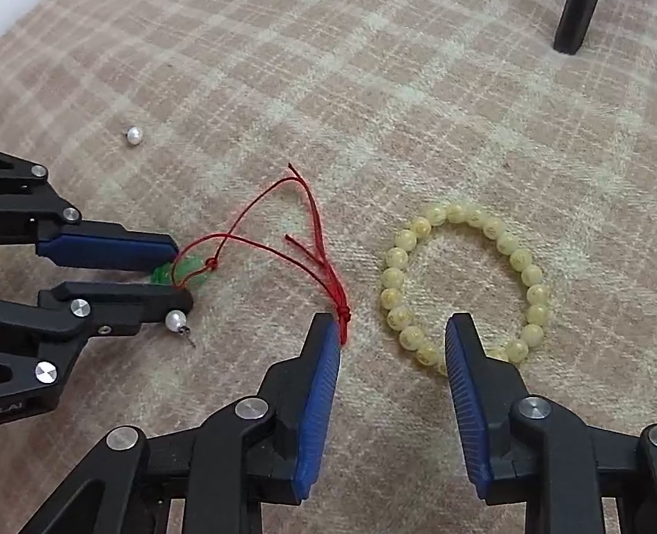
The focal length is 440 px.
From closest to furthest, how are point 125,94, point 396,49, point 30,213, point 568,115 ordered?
point 30,213 < point 568,115 < point 396,49 < point 125,94

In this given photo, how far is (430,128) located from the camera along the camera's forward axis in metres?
0.17

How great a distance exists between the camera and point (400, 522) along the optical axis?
11.7cm

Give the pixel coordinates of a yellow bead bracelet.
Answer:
[462, 286]

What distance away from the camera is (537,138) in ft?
0.53

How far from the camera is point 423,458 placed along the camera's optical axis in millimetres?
124

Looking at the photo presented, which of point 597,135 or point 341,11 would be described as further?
point 341,11

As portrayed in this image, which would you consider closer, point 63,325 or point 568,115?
point 63,325

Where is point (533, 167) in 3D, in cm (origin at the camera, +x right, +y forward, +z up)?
(8.2, 15.7, 3.9)

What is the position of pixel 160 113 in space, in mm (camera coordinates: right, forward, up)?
(-90, 207, 77)

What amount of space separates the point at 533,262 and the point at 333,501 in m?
0.10

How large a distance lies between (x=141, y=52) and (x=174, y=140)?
0.309 ft

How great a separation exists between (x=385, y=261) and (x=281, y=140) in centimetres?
7.4

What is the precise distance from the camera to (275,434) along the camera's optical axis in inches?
3.00

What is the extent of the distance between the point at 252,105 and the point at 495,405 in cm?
17.2

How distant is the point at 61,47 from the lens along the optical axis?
26.6cm

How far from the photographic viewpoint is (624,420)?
0.370 feet

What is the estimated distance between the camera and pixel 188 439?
0.08 m
